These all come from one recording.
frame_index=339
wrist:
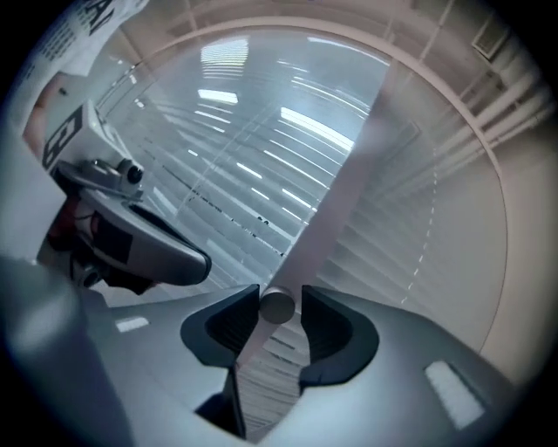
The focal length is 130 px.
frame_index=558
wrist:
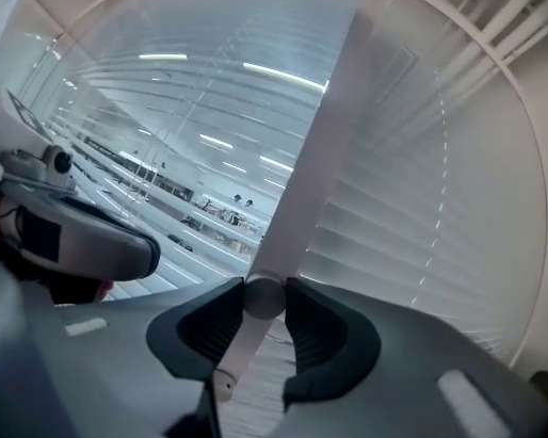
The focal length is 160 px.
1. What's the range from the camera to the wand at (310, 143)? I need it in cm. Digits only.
11.3
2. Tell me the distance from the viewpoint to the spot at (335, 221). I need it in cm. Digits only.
14.0
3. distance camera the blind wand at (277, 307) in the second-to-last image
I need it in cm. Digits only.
9.9
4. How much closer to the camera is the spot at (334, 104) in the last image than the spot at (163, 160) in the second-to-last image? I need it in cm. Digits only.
7.3
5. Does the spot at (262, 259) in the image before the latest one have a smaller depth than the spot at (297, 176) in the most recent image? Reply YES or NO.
NO
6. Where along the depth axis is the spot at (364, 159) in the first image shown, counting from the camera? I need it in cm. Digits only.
13.2
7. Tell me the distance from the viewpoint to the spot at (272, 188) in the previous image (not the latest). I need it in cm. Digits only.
16.8
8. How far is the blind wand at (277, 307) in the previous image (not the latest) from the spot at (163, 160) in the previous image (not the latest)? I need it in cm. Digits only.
29.9
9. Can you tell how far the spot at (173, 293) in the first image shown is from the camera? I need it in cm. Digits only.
15.0
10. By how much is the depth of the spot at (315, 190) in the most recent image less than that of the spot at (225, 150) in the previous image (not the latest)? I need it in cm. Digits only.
6.5
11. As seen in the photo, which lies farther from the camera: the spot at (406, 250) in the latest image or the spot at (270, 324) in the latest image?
spot at (406, 250) in the latest image
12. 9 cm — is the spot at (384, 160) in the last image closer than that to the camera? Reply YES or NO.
NO
